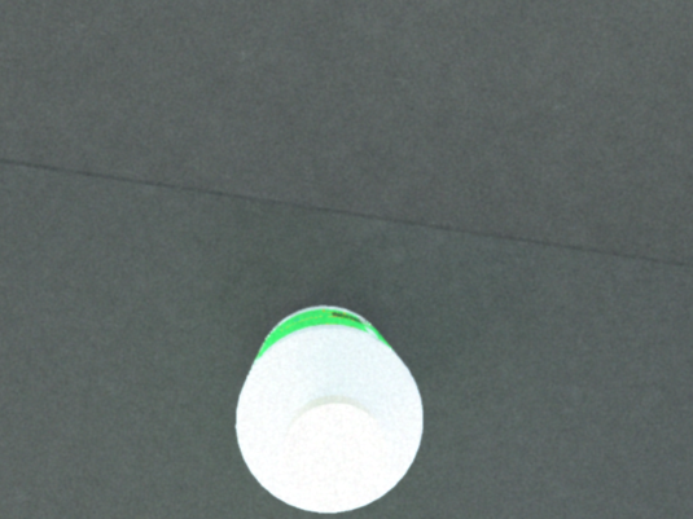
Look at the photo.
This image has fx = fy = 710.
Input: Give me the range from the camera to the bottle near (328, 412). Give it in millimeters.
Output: 200 mm
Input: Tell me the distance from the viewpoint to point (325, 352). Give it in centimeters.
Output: 23.1 cm
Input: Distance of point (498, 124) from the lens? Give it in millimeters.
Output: 1077 mm
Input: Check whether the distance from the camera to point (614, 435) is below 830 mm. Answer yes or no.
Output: Yes
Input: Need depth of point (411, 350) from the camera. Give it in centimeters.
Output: 33.5 cm
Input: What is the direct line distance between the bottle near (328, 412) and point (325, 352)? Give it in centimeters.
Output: 3.4 cm
